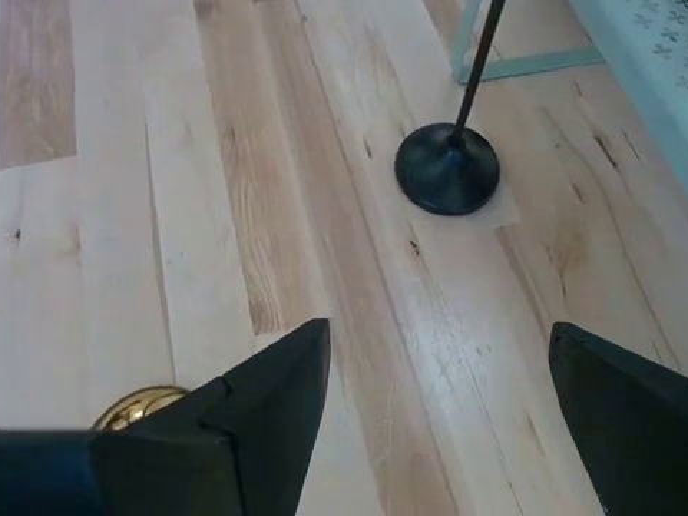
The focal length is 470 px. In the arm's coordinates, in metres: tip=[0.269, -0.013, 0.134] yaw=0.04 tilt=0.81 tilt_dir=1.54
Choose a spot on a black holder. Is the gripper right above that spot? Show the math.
Black holder: pixel (446, 164)
Spot straight below the gripper: (397, 417)
Offset right in the image: about 0.029 m
Offset up in the image: about 0.144 m
Image right, in the arm's axes = (cos(yaw), sin(yaw)) = (cos(0.04), sin(0.04)) = (0.999, 0.040)
Image up, in the arm's axes = (-sin(yaw), cos(yaw)) = (-0.040, 0.999)
Move = offset right * image right + offset up * image up = 0.029 * (0.999, 0.040) + 0.144 * (-0.040, 0.999) = (0.023, 0.145) m
Goal = tip + move = (0.269, -0.013) + (0.023, 0.145) = (0.292, 0.132) m
Length of the move = sqrt(0.023^2 + 0.145^2) = 0.147 m
Lined up (within 0.02 m)? 0.147 >= 0.02, so no
